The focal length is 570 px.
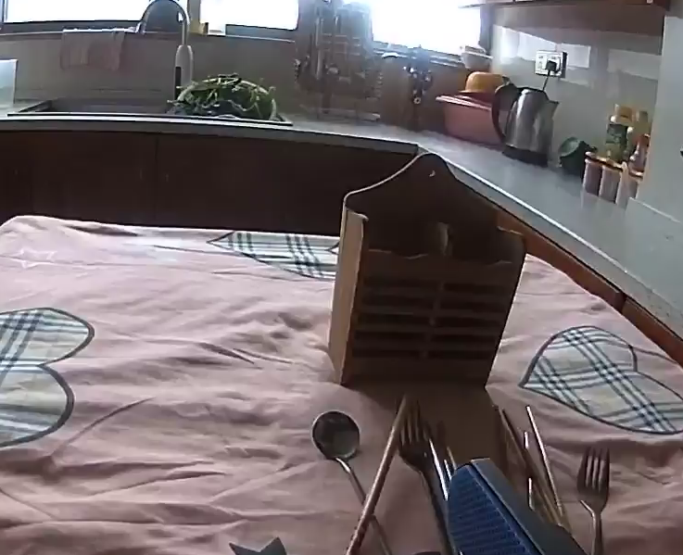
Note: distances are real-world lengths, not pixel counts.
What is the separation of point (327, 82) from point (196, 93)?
42.9cm

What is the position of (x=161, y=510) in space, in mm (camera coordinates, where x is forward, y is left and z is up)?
(288, 96, -130)

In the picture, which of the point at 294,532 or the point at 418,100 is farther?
the point at 418,100

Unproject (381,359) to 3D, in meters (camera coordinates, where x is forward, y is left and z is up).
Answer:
(0.464, -0.033, -0.065)

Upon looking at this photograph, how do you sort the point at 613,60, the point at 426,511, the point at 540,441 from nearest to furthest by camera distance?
the point at 426,511, the point at 540,441, the point at 613,60

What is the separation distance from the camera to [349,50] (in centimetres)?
178.0

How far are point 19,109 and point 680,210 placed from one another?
1.71m

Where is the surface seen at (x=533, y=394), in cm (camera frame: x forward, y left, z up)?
(49.3, -17.8, -10.1)

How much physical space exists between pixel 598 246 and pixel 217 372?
640 millimetres

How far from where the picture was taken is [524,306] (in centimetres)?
68.2

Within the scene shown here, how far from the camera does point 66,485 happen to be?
28.9 centimetres

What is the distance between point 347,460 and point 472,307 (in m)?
0.17

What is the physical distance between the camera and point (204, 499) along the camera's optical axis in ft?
1.00

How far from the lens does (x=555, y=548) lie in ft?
0.26

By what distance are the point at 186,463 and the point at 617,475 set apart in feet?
1.07

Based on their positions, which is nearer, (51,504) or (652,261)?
(51,504)

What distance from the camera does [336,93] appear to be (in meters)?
1.82

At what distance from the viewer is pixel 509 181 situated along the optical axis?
1237mm

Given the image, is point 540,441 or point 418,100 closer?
point 540,441

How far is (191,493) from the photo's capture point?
308 millimetres

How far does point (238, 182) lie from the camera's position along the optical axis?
4.899 feet

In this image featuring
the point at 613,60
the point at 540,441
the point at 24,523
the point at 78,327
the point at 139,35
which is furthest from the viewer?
the point at 139,35

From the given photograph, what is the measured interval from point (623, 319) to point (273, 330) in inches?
18.22
